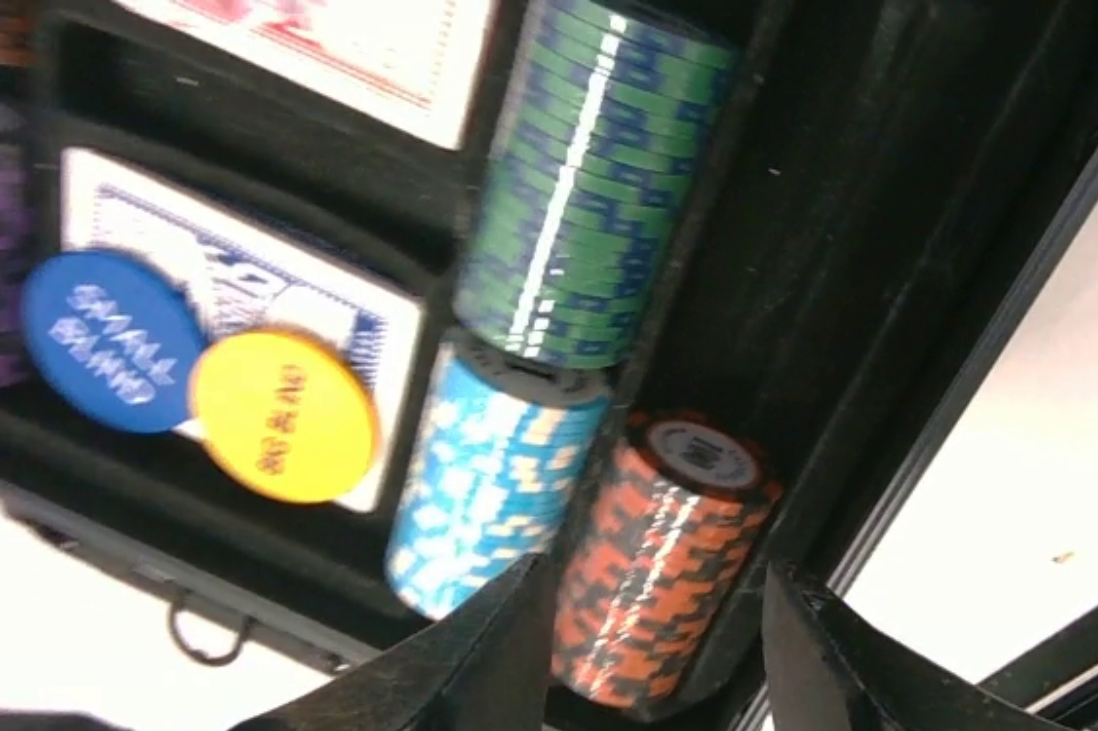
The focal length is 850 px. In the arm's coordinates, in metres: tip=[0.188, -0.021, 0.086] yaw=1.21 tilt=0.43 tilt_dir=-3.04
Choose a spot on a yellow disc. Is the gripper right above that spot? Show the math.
Yellow disc: at (279, 398)
Going straight down, the gripper lands at: (699, 452)
Offset right in the image ≈ -0.106 m
Offset up in the image ≈ 0.002 m
Image right, in the arm's axes = (cos(yaw), sin(yaw)) = (cos(1.21), sin(1.21)) = (0.353, 0.936)
Image up, in the arm's axes = (-sin(yaw), cos(yaw)) = (-0.936, 0.353)
Move = offset right × image right + offset up × image up = -0.106 × (0.353, 0.936) + 0.002 × (-0.936, 0.353) = (-0.039, -0.099) m
Target = tip + move = (0.188, -0.021) + (-0.039, -0.099) = (0.149, -0.120) m
Distance to move = √((-0.039)² + (-0.099)²) = 0.106 m
Lined up (within 0.02 m)? 0.106 ≥ 0.02, so no
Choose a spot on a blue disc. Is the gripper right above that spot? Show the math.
Blue disc: at (112, 336)
Going straight down, the gripper lands at: (699, 452)
Offset right in the image ≈ -0.153 m
Offset up in the image ≈ 0.014 m
Image right, in the arm's axes = (cos(yaw), sin(yaw)) = (cos(1.21), sin(1.21)) = (0.353, 0.936)
Image up, in the arm's axes = (-sin(yaw), cos(yaw)) = (-0.936, 0.353)
Move = offset right × image right + offset up × image up = -0.153 × (0.353, 0.936) + 0.014 × (-0.936, 0.353) = (-0.067, -0.138) m
Target = tip + move = (0.188, -0.021) + (-0.067, -0.138) = (0.121, -0.159) m
Distance to move = √((-0.067)² + (-0.138)²) = 0.153 m
Lined up (within 0.02 m)? 0.153 ≥ 0.02, so no
